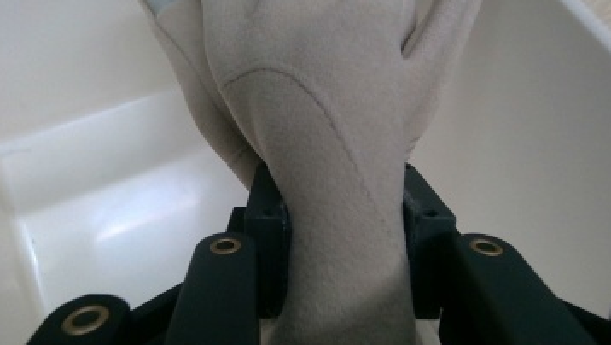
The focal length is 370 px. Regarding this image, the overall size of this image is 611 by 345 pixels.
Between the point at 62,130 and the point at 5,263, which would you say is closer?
the point at 5,263

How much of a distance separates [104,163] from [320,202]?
7.26 inches

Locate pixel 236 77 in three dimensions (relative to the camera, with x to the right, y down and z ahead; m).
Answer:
(-0.018, -0.025, 0.095)

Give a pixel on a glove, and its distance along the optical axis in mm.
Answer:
[323,128], 88 mm

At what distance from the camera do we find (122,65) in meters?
0.216

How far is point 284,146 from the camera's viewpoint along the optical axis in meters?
0.089

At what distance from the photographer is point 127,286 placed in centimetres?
19.9

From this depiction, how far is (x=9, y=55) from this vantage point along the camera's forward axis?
18.5 cm

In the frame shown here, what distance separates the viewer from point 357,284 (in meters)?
0.079

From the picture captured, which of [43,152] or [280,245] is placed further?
[43,152]

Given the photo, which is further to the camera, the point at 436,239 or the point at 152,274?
the point at 152,274

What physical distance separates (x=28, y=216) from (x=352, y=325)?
0.209 metres

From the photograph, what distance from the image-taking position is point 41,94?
0.689 feet

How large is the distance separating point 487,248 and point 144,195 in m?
0.195

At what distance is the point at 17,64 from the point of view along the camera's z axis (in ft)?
0.625

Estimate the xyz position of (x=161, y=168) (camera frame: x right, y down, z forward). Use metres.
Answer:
(-0.089, -0.003, 0.225)

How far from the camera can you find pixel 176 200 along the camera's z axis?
220 millimetres
